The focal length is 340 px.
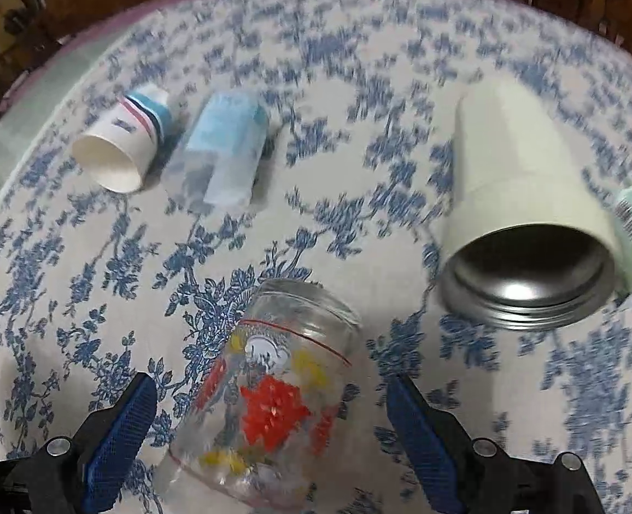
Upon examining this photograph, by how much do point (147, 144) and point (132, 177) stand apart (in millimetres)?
31

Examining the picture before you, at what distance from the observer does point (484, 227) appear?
4.44 inches

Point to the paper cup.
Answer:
(126, 143)

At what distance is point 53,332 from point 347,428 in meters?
0.226

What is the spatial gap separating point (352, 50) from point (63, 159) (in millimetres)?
349

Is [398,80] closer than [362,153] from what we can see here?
No

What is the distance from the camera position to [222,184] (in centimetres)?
20.7

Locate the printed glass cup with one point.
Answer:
(268, 408)

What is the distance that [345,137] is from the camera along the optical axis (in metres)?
0.243

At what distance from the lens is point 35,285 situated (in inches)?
8.79

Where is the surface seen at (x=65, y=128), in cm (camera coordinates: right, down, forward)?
(-33.0, -18.8, 34.2)

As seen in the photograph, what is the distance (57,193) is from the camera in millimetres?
275

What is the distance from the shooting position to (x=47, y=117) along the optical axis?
0.389 m

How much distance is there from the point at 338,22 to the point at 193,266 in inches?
13.78

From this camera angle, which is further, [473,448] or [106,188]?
[106,188]

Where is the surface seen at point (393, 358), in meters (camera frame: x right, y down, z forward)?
(0.042, 0.052, 0.167)

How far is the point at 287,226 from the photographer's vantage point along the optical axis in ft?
0.696

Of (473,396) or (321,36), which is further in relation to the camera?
(321,36)

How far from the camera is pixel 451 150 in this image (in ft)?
0.746
